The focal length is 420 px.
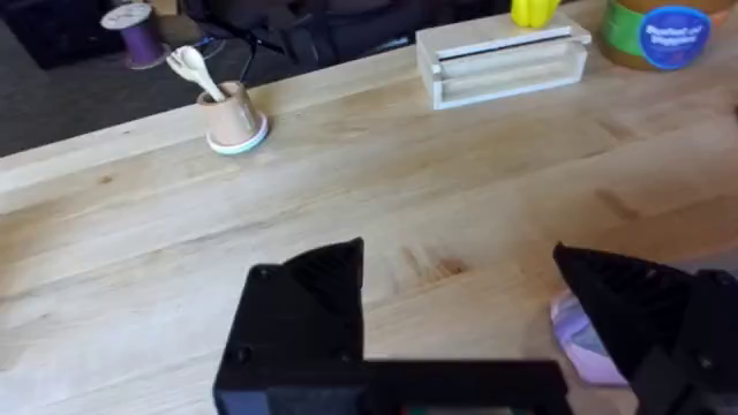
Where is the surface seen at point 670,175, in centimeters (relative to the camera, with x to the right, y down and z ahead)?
(28.3, -3.3, 39.0)

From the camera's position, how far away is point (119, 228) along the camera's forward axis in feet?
1.53

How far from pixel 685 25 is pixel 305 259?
1.673 feet

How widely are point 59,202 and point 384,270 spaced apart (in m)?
0.41

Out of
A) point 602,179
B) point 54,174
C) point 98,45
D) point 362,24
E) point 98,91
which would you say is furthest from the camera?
point 98,45

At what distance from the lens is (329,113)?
1.708 ft

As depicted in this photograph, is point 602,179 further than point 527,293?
Yes

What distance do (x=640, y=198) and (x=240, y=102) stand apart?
41.6cm

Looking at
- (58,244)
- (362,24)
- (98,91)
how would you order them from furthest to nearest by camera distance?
1. (98,91)
2. (362,24)
3. (58,244)

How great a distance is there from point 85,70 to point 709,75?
2801 millimetres

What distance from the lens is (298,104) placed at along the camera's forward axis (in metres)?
0.54

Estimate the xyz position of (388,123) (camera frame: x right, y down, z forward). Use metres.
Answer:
(0.026, -0.103, 0.494)

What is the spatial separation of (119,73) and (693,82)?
2.57m

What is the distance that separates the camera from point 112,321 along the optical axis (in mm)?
399

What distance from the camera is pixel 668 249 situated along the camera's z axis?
350 mm

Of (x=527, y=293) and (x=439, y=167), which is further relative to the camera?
(x=439, y=167)

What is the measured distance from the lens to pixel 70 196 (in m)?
0.51

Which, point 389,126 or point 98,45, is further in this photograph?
point 98,45

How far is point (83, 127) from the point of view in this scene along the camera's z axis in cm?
203.4

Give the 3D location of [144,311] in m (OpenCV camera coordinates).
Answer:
(-0.210, 0.095, 0.399)

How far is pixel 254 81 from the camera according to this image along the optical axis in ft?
5.26

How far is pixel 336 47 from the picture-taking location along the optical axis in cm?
103.1

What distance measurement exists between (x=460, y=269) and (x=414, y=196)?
92 millimetres
